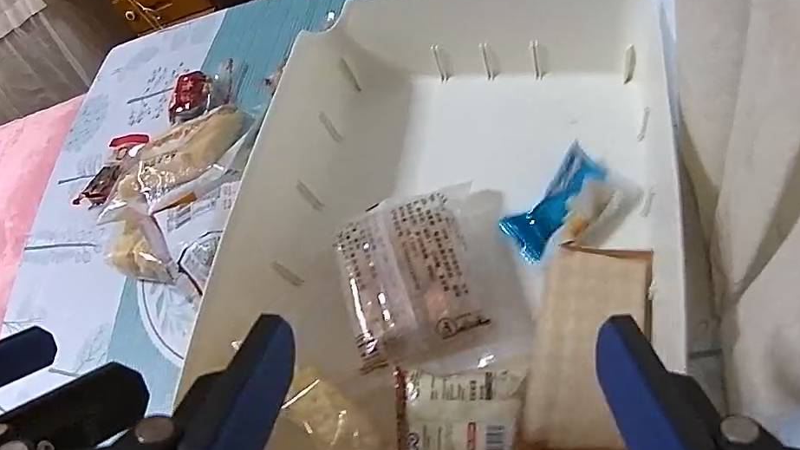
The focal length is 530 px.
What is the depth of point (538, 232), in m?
0.325
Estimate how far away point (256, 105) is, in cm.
46.6
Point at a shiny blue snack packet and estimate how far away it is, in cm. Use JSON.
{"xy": [575, 198], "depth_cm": 32.8}
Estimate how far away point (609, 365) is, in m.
0.108
